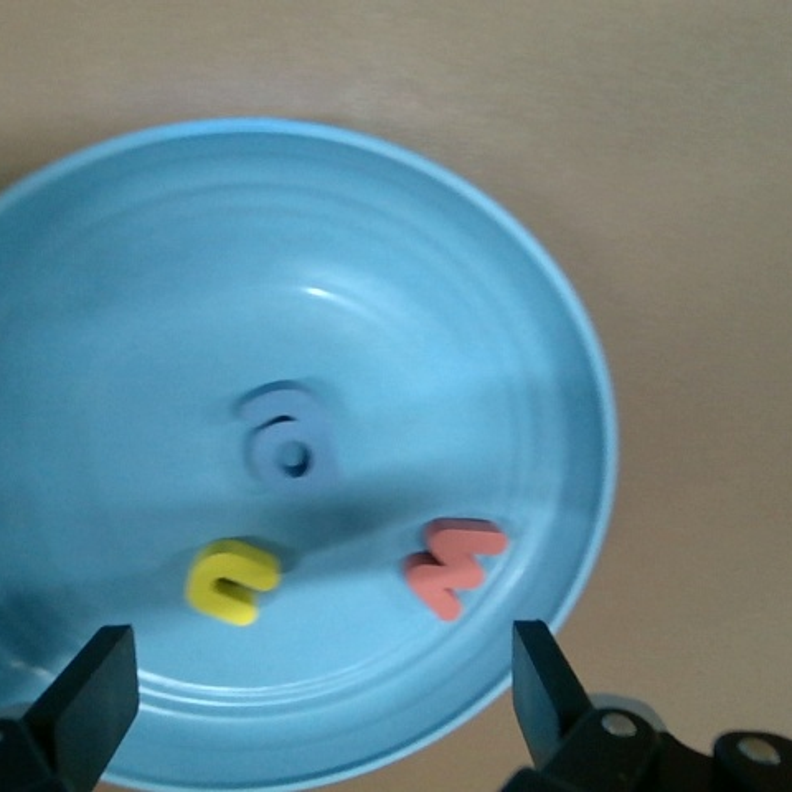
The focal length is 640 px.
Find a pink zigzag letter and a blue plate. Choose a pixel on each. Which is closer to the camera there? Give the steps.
Pink zigzag letter: pixel (451, 568), depth ~ 20.2 cm
Blue plate: pixel (51, 452), depth ~ 17.4 cm
Compare the depths: 17.4 < 20.2
Closer: blue plate
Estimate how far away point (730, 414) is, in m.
0.22
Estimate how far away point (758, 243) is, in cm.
19.8
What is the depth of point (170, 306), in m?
0.17
